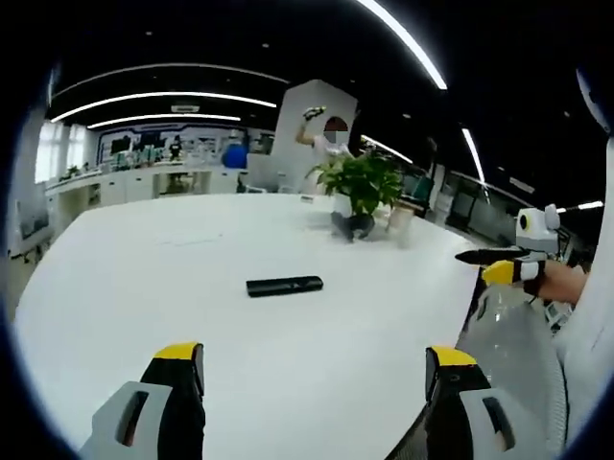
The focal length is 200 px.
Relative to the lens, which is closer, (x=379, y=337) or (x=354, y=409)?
(x=354, y=409)

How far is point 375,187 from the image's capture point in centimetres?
68.3

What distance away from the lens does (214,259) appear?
1.386ft

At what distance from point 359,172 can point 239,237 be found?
48.2 cm

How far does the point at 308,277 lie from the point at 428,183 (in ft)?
6.028

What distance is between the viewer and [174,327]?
22.8 centimetres

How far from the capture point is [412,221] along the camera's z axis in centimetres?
129.6

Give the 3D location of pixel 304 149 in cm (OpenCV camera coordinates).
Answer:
(-17.2, -121.7, 237.9)

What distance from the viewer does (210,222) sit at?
0.609m

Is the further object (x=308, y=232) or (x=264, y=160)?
(x=264, y=160)

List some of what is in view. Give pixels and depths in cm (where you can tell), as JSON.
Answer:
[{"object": "remote control", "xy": [284, 285], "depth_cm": 37.6}, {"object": "white counter", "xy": [115, 316]}]

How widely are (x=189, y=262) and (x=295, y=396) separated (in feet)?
1.161

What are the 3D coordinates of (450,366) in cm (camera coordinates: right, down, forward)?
(6.6, 6.0, 7.1)

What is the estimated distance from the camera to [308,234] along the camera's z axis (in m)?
0.676

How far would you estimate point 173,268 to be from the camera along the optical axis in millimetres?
348

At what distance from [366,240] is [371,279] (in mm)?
285

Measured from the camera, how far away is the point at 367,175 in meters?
0.702
